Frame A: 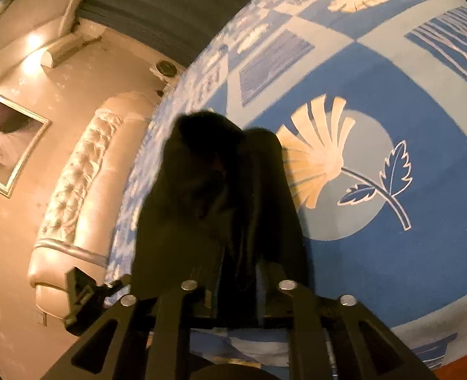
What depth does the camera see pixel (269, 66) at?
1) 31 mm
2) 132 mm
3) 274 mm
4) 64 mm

3

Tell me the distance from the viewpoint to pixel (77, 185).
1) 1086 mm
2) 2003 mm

1

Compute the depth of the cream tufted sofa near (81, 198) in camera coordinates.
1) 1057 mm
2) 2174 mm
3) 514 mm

1

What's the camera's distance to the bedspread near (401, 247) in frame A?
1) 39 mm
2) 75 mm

2

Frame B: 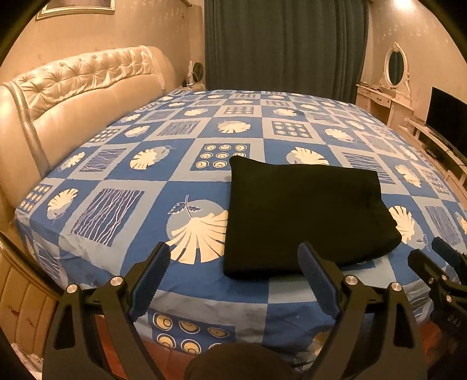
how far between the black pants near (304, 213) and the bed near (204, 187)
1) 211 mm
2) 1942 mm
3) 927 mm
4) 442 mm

1

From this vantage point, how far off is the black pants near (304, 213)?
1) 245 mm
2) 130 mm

1

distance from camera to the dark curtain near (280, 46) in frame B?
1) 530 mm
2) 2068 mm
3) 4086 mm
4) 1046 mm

2

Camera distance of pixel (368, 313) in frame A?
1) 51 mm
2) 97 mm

1

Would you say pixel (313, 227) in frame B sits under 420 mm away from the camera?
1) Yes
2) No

1

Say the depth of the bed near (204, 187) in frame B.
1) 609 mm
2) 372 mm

2

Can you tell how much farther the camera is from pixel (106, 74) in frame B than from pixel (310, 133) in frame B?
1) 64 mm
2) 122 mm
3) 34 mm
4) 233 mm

2

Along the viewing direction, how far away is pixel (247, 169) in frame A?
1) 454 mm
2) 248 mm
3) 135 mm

3

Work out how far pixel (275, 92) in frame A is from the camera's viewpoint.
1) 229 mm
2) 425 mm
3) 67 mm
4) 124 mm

1

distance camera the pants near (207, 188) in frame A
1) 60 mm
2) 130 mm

2

